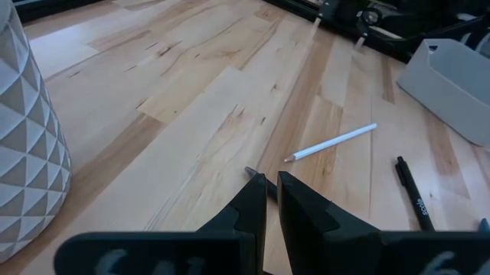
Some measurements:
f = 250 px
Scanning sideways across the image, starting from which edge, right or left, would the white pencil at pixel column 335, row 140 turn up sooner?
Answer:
right
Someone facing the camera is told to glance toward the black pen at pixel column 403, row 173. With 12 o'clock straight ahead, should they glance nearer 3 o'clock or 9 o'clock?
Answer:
9 o'clock
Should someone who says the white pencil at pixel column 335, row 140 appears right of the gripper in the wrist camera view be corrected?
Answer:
no
